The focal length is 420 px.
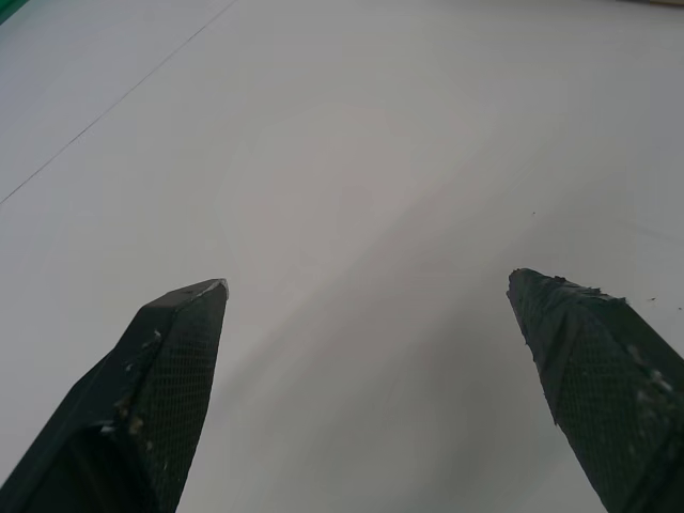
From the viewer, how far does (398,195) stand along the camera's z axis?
182mm

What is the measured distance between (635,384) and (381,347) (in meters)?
0.096

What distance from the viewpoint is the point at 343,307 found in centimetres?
16.5

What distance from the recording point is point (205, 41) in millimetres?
292

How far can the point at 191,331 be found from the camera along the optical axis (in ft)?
0.254

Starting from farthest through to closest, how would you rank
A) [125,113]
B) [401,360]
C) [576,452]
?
[125,113] > [401,360] > [576,452]

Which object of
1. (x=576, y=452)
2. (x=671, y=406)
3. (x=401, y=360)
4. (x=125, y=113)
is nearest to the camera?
(x=671, y=406)

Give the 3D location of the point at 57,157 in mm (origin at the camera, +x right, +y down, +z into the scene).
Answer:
(-205, -74, 299)

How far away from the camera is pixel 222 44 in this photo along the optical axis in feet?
0.935

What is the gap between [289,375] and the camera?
0.153m

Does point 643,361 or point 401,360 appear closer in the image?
point 643,361

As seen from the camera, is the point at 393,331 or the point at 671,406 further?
the point at 393,331

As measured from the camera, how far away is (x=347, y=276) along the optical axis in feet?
0.566

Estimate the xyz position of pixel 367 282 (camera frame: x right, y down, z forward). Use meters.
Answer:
(0.010, 0.009, 0.167)

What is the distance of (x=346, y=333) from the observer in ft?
0.521

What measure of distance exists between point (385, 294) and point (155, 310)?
10.2 centimetres

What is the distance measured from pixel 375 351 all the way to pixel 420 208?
0.203 feet

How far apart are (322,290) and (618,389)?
0.120m

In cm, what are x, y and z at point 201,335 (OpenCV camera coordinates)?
(-2.8, 1.5, 8.3)

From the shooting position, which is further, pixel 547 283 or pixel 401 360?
pixel 401 360

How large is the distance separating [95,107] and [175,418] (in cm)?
31.6

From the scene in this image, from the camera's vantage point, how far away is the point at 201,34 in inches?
11.65

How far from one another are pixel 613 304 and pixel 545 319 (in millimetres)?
15
